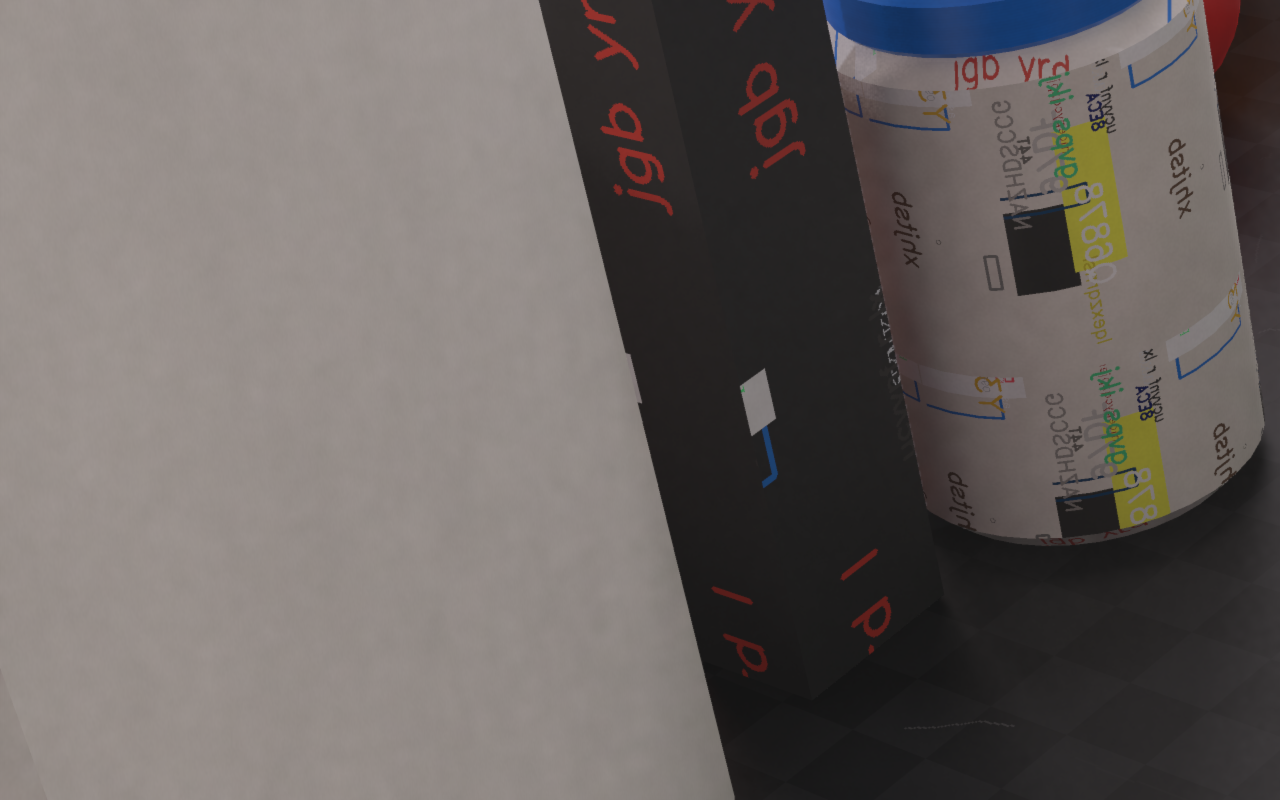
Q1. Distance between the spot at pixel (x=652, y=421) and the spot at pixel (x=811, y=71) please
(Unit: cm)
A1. about 8.7 centimeters

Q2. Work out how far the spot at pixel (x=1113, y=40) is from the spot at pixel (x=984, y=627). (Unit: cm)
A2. about 13.6 centimeters

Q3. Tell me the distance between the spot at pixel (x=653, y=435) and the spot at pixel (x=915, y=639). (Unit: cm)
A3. about 7.8 centimeters

